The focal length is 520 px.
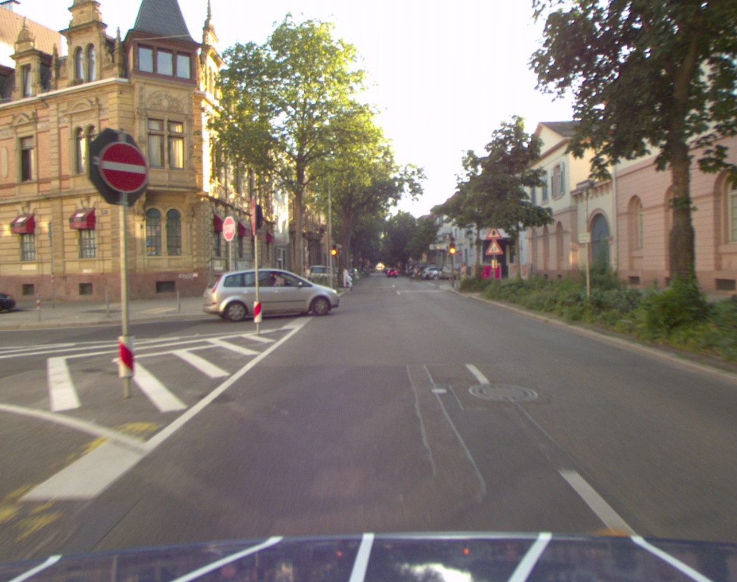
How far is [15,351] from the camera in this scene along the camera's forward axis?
11.8 m

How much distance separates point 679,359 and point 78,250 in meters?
25.1

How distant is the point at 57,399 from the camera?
7.01m

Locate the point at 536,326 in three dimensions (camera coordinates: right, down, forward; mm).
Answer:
(4573, 954, 14307)

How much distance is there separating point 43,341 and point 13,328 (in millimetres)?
3803

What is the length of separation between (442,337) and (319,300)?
18.6 feet

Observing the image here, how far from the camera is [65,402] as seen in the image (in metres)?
6.78

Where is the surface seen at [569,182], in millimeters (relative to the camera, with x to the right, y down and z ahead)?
(11886, -6467, 30684)

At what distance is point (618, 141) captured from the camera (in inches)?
421

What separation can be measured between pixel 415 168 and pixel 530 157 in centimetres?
1932

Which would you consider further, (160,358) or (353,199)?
(353,199)

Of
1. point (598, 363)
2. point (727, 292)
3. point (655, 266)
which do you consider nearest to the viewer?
point (598, 363)

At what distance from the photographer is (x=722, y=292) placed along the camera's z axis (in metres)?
17.4

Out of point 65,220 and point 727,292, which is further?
point 65,220

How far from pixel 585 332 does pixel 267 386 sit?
8.26m

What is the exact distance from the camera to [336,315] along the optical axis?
57.7ft

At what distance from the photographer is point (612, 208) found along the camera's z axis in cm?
2627

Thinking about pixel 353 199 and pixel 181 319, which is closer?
pixel 181 319

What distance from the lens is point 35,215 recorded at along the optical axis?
85.1 ft

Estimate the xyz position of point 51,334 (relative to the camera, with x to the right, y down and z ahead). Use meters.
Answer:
(-9.17, 1.25, 15.17)

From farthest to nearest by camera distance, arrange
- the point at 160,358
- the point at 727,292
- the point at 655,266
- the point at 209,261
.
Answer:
the point at 209,261
the point at 655,266
the point at 727,292
the point at 160,358

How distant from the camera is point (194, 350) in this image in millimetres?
10952

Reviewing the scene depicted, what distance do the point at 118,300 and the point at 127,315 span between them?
591 cm
